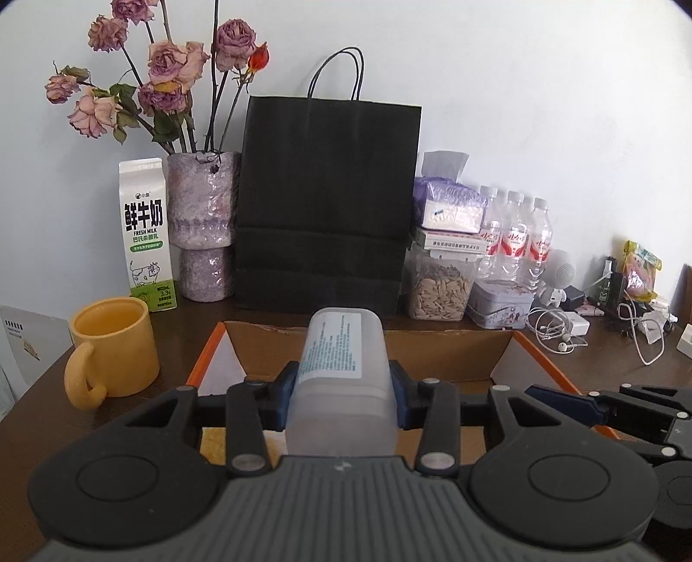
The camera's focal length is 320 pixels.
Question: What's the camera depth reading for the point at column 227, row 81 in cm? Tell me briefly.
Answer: I'd say 45.9 cm.

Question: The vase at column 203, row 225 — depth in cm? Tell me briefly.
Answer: 44.6 cm from the camera.

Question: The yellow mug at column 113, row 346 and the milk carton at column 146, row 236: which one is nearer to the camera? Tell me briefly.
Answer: The yellow mug is nearer the lens.

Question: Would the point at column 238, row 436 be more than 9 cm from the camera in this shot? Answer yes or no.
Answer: No.

